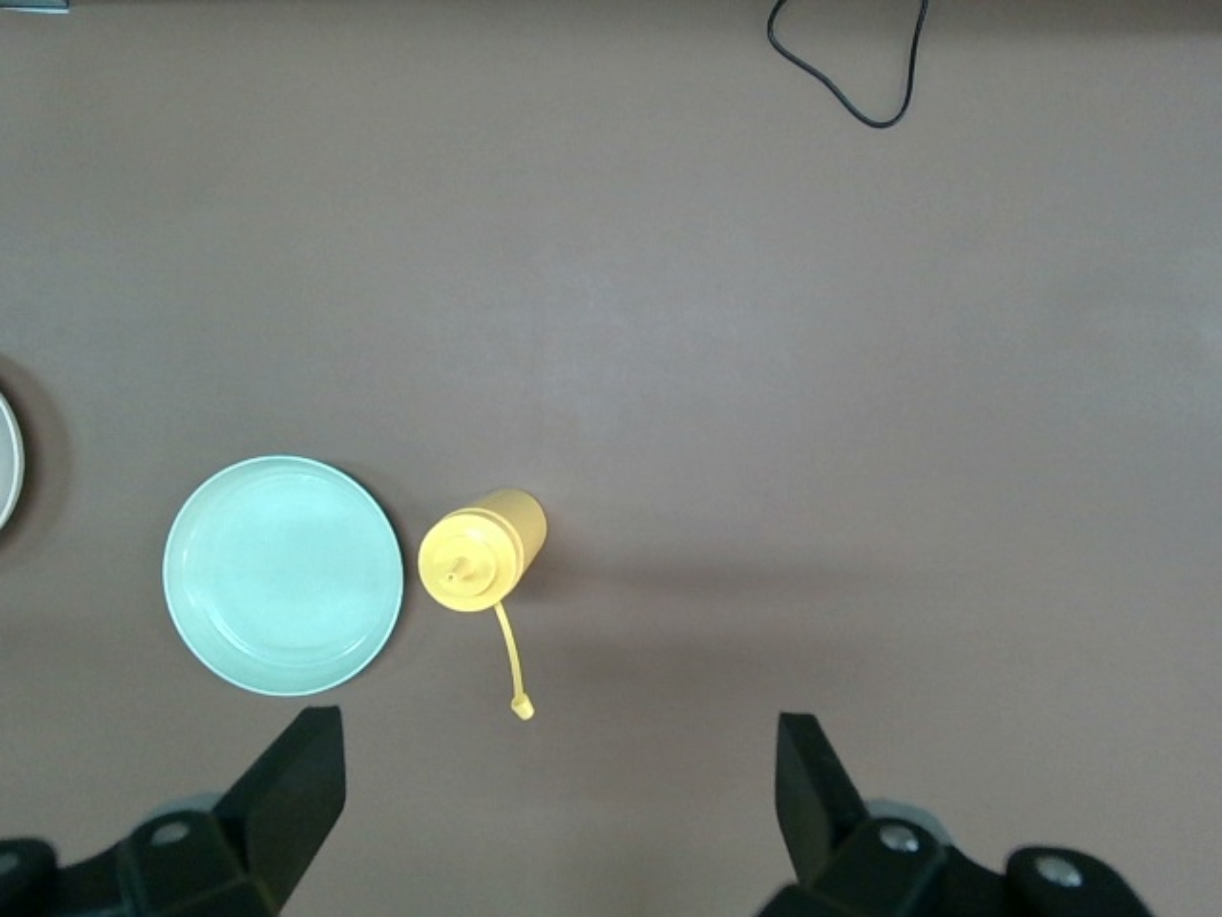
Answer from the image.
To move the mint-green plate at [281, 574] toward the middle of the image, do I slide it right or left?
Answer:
Right.
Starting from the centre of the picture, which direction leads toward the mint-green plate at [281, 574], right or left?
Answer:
Left.
